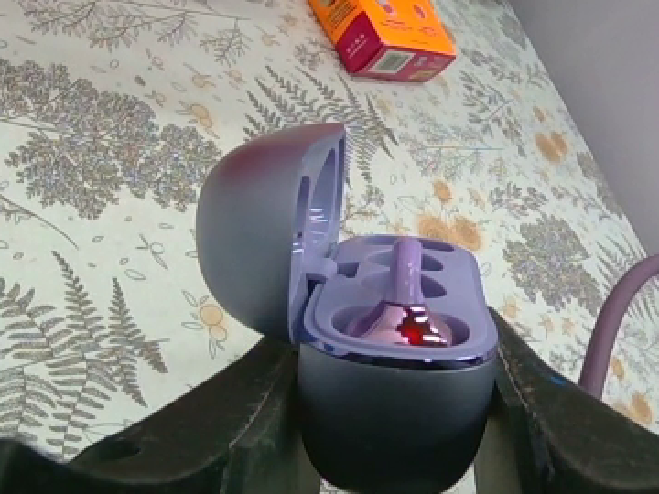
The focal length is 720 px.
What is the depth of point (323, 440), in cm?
9.6
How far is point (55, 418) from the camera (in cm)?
27.6
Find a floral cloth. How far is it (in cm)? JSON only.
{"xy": [46, 72], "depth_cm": 35.6}
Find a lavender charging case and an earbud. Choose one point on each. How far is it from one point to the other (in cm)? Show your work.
Lavender charging case: at (392, 414), depth ≈ 8.8 cm
Earbud: at (401, 319), depth ≈ 9.2 cm
Gap in the image plane ≈ 1.1 cm
Depth gap = 9.2 - 8.8 = 0.4 cm
Distance = √(gap in the image plane² + depth gap²) = √(1.1² + 0.4²) = 1.2 cm
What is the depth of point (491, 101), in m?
0.72
